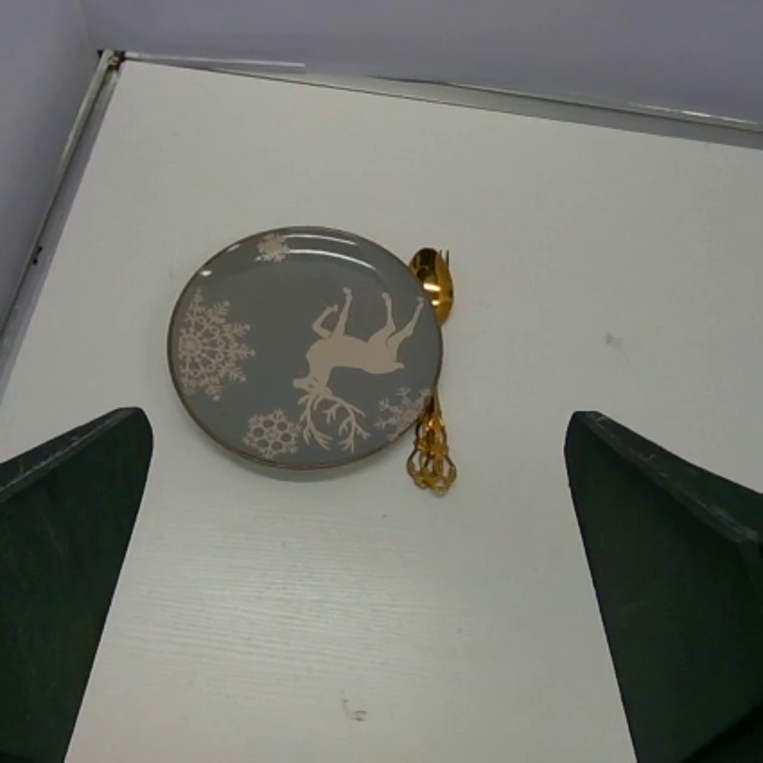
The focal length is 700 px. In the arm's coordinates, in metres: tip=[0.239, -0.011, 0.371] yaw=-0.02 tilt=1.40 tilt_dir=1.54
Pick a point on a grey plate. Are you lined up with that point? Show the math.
Grey plate: at (306, 342)
Going straight down, the gripper lands at: (316, 636)
Gap right in the image ≈ -0.020 m
Gap up in the image ≈ 0.217 m
Image right, in the arm's axes = (cos(yaw), sin(yaw)) = (cos(-0.02), sin(-0.02)) = (1.000, -0.020)
Image up, in the arm's axes = (-sin(yaw), cos(yaw)) = (0.020, 1.000)
Move = gap right × image right + gap up × image up = -0.020 × (1.000, -0.020) + 0.217 × (0.020, 1.000) = (-0.016, 0.217) m
New position = tip + move = (0.239, -0.011) + (-0.016, 0.217) = (0.223, 0.206) m
Distance to move = √((-0.016)² + 0.217²) = 0.218 m
Lined up (within 0.02 m)? 0.218 ≥ 0.02, so no
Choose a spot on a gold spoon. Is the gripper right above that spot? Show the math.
Gold spoon: at (433, 471)
Going straight down, the gripper lands at: (316, 636)
Gap right in the image ≈ 0.081 m
Gap up in the image ≈ 0.117 m
Image right, in the arm's axes = (cos(yaw), sin(yaw)) = (cos(-0.02), sin(-0.02)) = (1.000, -0.020)
Image up, in the arm's axes = (-sin(yaw), cos(yaw)) = (0.020, 1.000)
Move = gap right × image right + gap up × image up = 0.081 × (1.000, -0.020) + 0.117 × (0.020, 1.000) = (0.083, 0.115) m
New position = tip + move = (0.239, -0.011) + (0.083, 0.115) = (0.322, 0.104) m
Distance to move = √(0.083² + 0.115²) = 0.142 m
Lined up (within 0.02 m)? 0.142 ≥ 0.02, so no
